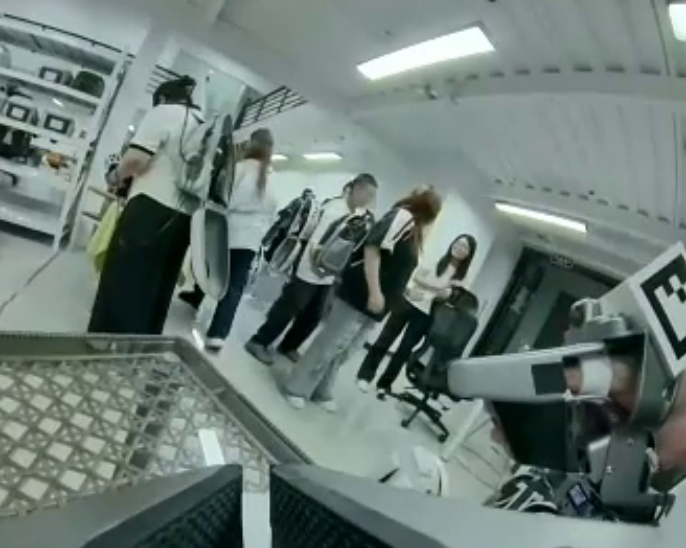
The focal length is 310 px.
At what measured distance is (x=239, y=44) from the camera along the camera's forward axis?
2983 millimetres

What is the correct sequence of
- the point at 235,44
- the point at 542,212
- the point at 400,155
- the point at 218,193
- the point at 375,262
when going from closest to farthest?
the point at 218,193, the point at 375,262, the point at 235,44, the point at 542,212, the point at 400,155

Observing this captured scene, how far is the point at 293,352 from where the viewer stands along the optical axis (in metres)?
2.573

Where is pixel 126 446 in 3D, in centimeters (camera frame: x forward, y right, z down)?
(28.5, -25.3, 20.9)

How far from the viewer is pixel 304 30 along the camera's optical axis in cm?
272.0

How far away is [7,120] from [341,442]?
12.008 feet

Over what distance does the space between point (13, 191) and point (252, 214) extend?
3.036 m

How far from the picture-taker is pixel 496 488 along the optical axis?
2036 mm

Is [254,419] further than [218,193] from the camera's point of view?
No

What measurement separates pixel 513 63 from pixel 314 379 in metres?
2.736

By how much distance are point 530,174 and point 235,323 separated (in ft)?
12.547

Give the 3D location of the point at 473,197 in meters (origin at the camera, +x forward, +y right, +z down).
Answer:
(4.403, 1.820, -1.057)

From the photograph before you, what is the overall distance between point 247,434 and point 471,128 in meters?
3.842

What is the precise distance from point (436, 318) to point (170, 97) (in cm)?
235.6

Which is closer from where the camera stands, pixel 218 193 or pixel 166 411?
pixel 166 411

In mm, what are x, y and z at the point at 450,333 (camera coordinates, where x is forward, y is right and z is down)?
(2489, 857, 453)

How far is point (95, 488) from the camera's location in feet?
0.691

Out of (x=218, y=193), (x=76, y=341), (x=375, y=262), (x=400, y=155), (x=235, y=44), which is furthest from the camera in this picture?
(x=400, y=155)

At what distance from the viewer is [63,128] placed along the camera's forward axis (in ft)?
6.613

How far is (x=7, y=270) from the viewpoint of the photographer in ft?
4.470

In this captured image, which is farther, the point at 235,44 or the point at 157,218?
the point at 235,44

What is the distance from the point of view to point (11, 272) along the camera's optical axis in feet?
4.524

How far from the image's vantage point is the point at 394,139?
4518 millimetres
